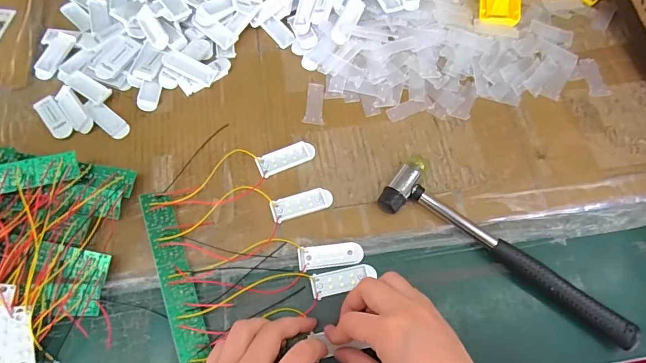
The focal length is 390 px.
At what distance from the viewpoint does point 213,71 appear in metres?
0.416

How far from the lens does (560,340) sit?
0.328 m

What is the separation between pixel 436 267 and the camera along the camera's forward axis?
35.6cm

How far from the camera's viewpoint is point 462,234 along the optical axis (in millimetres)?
365

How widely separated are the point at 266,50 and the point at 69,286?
0.300 metres

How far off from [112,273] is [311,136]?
0.731ft

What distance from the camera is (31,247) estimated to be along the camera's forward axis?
1.091ft

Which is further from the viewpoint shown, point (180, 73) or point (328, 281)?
point (180, 73)

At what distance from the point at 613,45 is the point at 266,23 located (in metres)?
0.392

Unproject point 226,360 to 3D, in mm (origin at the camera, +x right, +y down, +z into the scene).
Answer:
(-69, 127, 278)

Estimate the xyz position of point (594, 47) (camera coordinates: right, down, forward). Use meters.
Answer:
(0.306, -0.151, 0.441)

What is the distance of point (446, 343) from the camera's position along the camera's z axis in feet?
0.843

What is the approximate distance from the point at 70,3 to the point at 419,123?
434 mm

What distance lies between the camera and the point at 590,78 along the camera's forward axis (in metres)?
0.420

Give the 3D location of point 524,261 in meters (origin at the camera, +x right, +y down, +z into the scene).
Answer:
(0.174, 0.069, 0.337)

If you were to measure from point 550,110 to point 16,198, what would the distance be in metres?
0.514

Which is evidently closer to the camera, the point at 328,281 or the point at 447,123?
the point at 328,281

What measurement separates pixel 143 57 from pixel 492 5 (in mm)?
386

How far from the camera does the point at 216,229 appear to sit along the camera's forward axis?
1.193 feet

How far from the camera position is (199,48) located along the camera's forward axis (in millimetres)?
426

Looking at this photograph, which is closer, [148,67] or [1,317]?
[1,317]
